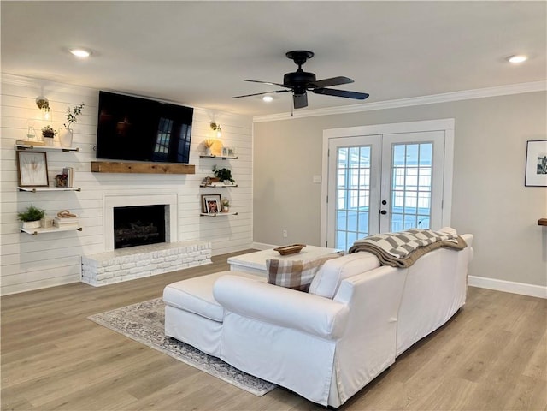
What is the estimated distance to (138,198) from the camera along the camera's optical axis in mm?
5617

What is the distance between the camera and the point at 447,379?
8.93ft

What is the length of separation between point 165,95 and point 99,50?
1934 millimetres

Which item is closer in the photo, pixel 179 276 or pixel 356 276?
pixel 356 276

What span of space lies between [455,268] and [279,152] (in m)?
3.83

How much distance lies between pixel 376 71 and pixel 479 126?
68.6 inches

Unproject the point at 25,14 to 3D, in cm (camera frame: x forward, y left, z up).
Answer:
(271, 166, 128)

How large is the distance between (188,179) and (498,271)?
4.43m

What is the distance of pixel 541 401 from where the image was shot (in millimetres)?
2482

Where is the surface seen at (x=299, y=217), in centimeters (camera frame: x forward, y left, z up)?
(673, -43, -19)

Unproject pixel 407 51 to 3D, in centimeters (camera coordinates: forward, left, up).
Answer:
(344, -114, 131)

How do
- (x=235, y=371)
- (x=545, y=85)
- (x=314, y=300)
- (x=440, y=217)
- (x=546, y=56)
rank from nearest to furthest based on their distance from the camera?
(x=314, y=300)
(x=235, y=371)
(x=546, y=56)
(x=545, y=85)
(x=440, y=217)

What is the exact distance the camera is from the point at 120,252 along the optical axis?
17.4 feet

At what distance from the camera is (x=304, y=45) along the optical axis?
10.7ft

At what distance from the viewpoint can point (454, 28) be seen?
9.51ft

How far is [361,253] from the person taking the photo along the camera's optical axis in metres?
2.76

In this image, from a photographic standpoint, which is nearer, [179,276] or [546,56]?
[546,56]

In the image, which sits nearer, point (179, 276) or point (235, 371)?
point (235, 371)

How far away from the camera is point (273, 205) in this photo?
7078 millimetres

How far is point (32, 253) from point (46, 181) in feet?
2.73

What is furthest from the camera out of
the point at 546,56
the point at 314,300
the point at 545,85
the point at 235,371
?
the point at 545,85

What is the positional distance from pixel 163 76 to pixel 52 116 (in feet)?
4.86

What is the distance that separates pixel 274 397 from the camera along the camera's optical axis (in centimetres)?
248
